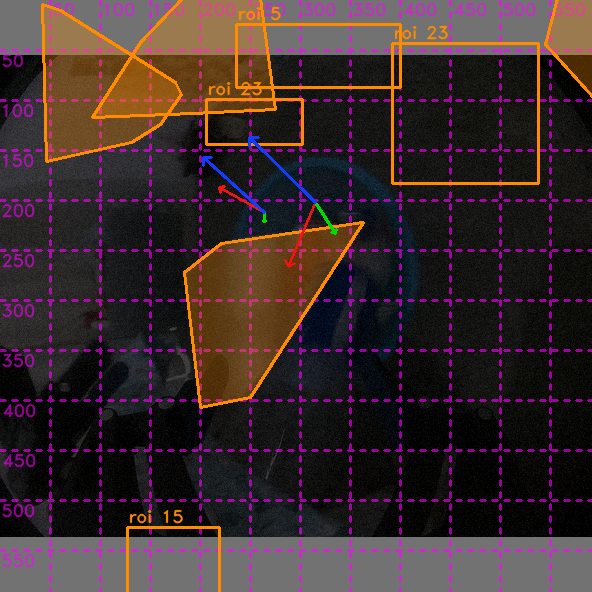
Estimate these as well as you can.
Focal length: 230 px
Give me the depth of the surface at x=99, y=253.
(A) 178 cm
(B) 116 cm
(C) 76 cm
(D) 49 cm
(C)
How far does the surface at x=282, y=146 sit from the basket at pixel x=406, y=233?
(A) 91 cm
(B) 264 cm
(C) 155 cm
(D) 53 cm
(D)
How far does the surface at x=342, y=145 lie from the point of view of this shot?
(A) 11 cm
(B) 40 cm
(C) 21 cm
(B)
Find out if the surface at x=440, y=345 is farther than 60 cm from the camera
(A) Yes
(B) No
(B)
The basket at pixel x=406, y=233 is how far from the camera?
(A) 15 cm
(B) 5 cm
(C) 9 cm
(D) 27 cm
(A)
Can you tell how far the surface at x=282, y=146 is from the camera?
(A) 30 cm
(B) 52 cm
(B)
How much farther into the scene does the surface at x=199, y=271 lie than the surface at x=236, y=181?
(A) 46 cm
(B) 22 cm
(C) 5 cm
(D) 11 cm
(B)
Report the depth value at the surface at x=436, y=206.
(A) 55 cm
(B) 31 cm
(B)
